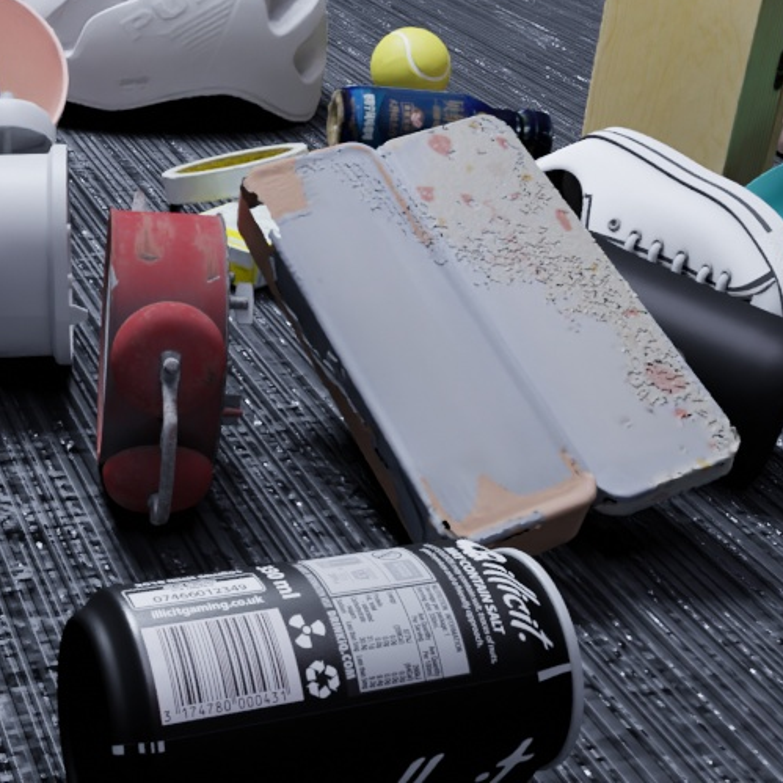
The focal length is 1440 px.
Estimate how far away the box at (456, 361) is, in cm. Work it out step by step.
Endpoints: (339, 145), (570, 538)
True size ≈ 20.3 cm
Size in pixels = √((570 − 339)² + (538 − 145)²) = 456 px
Depth = focal length × true size / size in pixels = 1440 × 20.3 / 456 = 64.1 cm
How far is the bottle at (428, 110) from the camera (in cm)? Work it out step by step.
Endpoints: (327, 113), (552, 128)
True size ≈ 16.2 cm
Size in pixels = √((552 − 327)² + (128 − 113)²) = 225 px
Depth = focal length × true size / size in pixels = 1440 × 16.2 / 225 = 103.7 cm
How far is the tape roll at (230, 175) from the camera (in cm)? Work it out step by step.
Endpoints: (161, 182), (309, 149)
True size ≈ 9.6 cm
Size in pixels = √((309 − 161)² + (182 − 149)²) = 152 px
Depth = focal length × true size / size in pixels = 1440 × 9.6 / 152 = 90.9 cm
